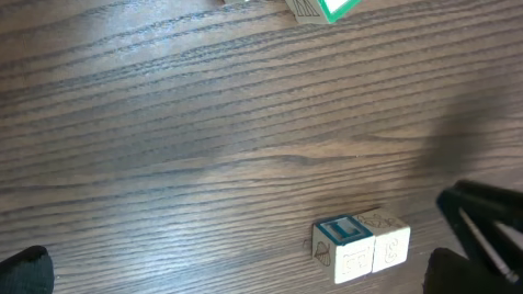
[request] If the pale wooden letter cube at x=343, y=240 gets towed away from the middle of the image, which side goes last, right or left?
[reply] Left.
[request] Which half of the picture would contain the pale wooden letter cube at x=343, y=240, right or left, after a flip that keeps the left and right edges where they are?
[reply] Right.
